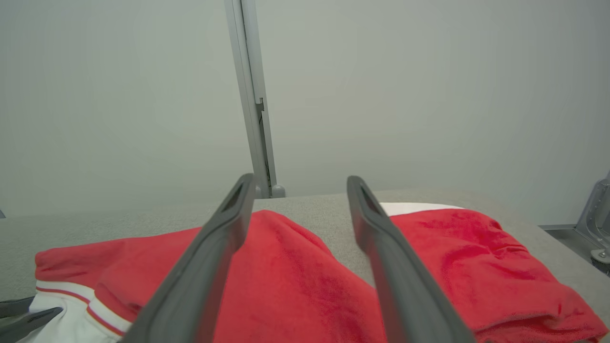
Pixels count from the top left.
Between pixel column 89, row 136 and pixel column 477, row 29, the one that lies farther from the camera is pixel column 89, row 136.
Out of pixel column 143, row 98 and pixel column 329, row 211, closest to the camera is pixel column 329, row 211.
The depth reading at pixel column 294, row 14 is 0.528m.
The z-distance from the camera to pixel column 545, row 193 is 0.677m.
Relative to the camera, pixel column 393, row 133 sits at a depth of 0.630m.
